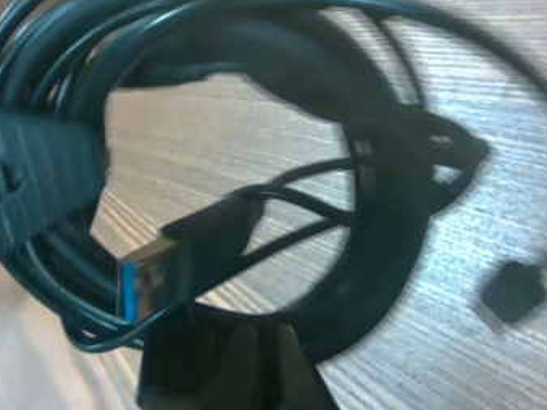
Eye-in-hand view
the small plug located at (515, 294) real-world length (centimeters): 3
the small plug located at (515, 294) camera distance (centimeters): 18
